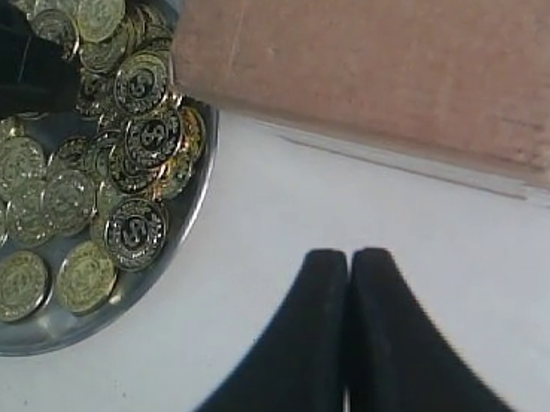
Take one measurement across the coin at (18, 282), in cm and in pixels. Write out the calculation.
Real span ~ 3.2 cm
Edge pixels: (18, 251), (18, 320)
Span in the image = 320 - 251 = 69 px
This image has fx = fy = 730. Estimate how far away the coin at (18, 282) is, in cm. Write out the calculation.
Depth = focal length * real span / span in the image = 730 * 3.2 / 69 = 33.9 cm
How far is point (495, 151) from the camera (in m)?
0.205
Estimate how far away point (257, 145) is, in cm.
35.5
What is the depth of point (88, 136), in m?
0.363
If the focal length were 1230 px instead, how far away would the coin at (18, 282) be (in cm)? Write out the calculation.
Depth = focal length * real span / span in the image = 1230 * 3.2 / 69 = 57.0 cm
